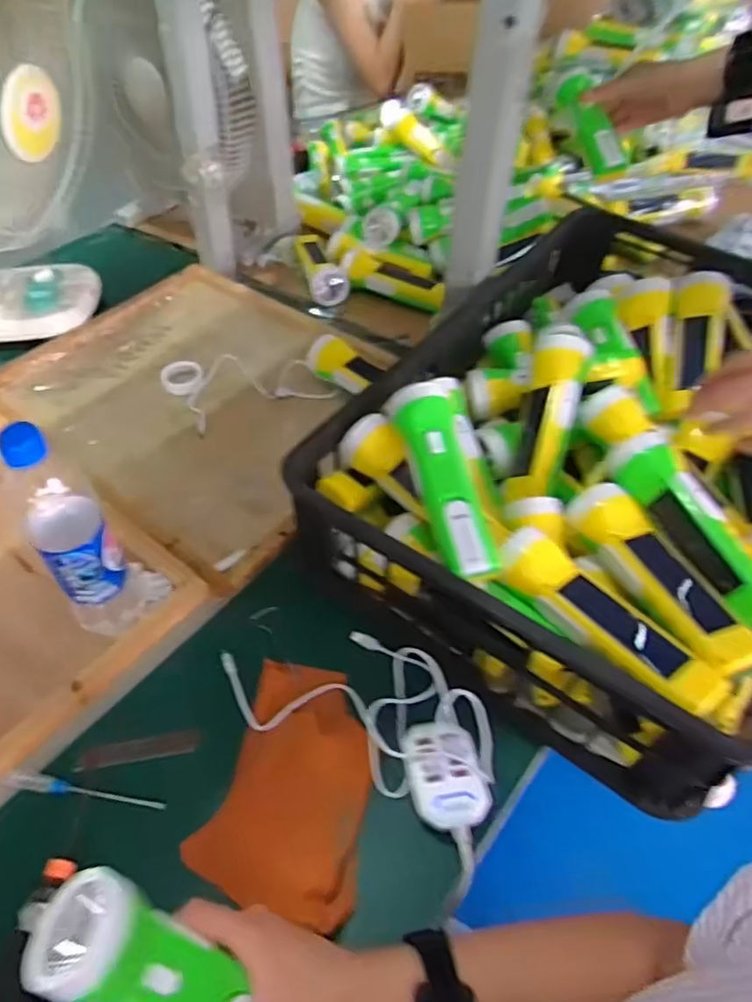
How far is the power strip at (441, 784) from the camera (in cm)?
46.5
